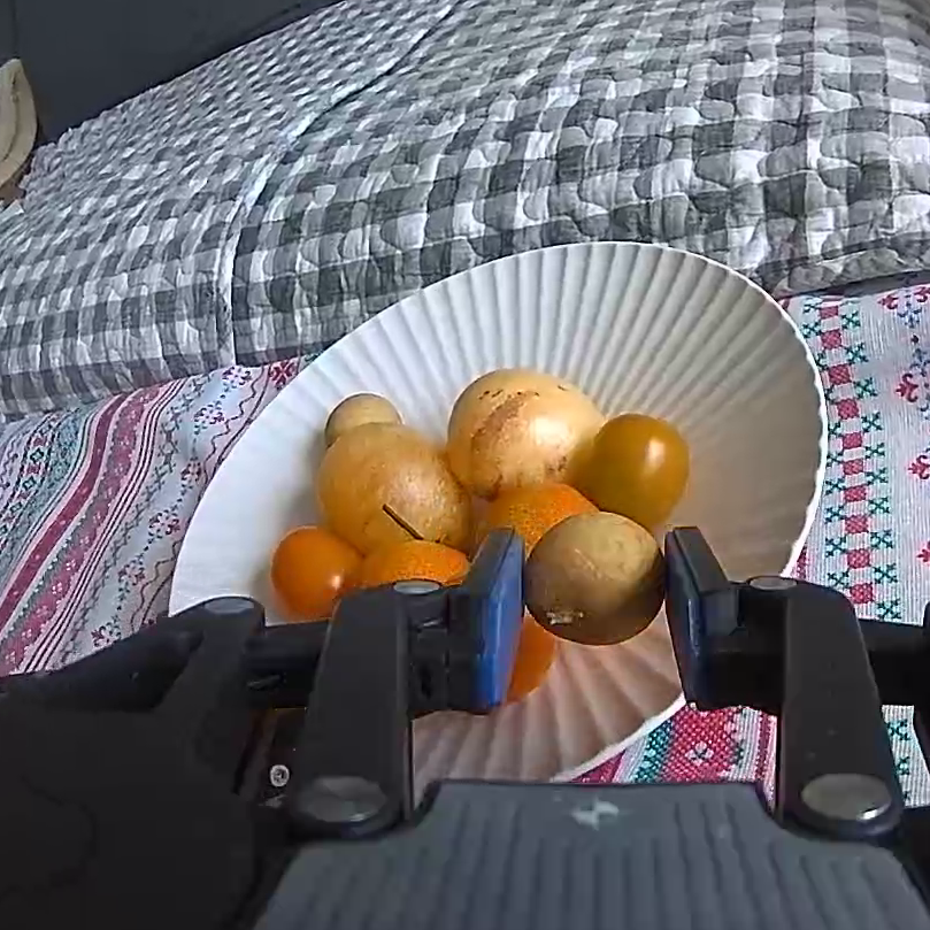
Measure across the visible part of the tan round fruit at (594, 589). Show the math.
True span ≈ 2.1 cm
Endpoints: (594, 513), (594, 644)
Span in pixels = 644 - 513 = 131 px
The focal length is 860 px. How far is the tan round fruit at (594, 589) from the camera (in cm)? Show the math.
Distance = focal length * true span / span in pixels = 860 * 2.1 / 131 = 13.8 cm
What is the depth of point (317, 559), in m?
0.233
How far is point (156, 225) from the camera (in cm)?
44.8
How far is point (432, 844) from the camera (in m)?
0.052
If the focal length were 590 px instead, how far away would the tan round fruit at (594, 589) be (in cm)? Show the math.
Distance = focal length * true span / span in pixels = 590 * 2.1 / 131 = 9.5 cm
